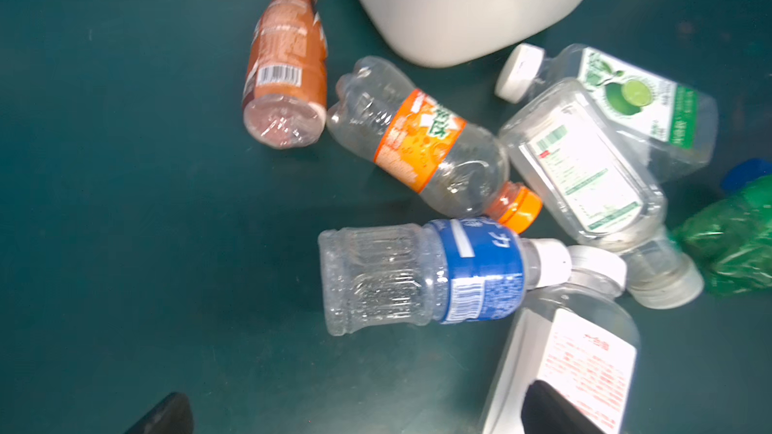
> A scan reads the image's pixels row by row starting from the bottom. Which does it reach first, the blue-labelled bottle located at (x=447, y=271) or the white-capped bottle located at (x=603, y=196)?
The blue-labelled bottle.
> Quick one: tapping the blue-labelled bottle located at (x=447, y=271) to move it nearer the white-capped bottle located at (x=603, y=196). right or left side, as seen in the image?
Left.
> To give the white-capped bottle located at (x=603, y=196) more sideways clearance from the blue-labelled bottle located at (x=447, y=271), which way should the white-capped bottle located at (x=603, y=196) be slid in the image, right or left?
Right.
